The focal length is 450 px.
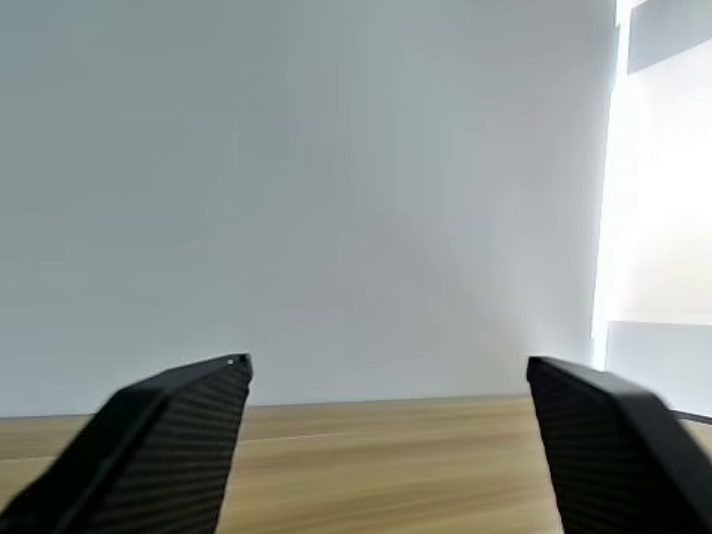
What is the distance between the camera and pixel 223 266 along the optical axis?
0.634 m

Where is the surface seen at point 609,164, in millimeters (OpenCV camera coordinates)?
(496, -198, 885)

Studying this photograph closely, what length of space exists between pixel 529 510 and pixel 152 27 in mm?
689

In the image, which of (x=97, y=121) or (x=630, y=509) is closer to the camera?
(x=630, y=509)

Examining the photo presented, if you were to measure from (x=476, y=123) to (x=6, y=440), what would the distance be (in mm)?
775

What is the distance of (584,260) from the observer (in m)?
0.860

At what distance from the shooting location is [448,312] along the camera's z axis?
29.88 inches

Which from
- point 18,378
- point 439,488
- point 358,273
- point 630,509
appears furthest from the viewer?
point 358,273

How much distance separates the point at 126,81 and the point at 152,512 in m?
0.650

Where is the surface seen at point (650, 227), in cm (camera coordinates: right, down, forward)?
(55.5, -7.4, 83.7)

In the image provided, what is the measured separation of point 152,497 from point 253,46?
684 mm

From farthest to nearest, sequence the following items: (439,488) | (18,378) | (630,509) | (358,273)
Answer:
(358,273)
(18,378)
(439,488)
(630,509)

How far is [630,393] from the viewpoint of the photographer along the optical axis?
0.065 m

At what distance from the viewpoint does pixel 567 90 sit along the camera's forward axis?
853mm

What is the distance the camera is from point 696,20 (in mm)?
815

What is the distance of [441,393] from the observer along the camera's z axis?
75.3 cm

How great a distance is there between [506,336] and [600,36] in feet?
1.944

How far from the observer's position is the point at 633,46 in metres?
0.897

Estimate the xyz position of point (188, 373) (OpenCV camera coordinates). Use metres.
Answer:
(-0.029, 0.019, 0.078)

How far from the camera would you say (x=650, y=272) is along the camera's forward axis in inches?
32.64

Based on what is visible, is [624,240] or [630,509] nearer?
[630,509]

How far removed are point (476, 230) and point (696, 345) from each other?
17.24 inches
